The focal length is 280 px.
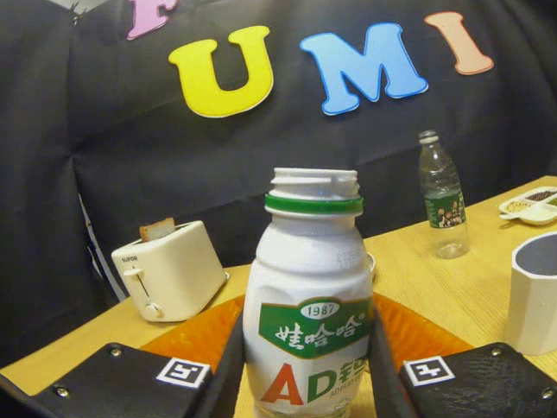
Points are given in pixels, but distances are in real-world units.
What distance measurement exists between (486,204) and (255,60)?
747 millimetres

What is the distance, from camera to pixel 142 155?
2.446 feet

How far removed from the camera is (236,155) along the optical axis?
0.741 m

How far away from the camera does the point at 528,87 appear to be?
633 mm

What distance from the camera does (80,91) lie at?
2.376 feet

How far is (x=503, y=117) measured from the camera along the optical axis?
2.221 feet

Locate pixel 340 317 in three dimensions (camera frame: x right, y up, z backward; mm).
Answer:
(22, -47, -97)

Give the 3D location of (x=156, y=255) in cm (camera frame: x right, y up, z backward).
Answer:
(-17.9, -8.0, -38.4)

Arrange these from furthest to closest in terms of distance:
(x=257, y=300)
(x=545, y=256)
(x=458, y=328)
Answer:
1. (x=458, y=328)
2. (x=545, y=256)
3. (x=257, y=300)

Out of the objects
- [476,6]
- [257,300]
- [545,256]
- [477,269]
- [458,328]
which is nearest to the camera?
[257,300]

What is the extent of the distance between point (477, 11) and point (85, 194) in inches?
63.18

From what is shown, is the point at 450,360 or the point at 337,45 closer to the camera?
the point at 450,360

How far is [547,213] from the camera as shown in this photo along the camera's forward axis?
1.048ft

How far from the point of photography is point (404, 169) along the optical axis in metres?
0.720

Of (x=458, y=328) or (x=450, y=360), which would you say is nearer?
(x=450, y=360)

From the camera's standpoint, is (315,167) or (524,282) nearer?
(524,282)

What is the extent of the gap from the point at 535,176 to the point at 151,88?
133.4 cm

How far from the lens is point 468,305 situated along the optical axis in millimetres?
233

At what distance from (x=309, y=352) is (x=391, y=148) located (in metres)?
0.736

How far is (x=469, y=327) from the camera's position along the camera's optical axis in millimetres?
199

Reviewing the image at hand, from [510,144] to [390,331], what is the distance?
98.0 centimetres

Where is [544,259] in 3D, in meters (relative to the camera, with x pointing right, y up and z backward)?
(0.211, -0.056, -0.150)

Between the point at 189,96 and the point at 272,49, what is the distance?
28.8 centimetres
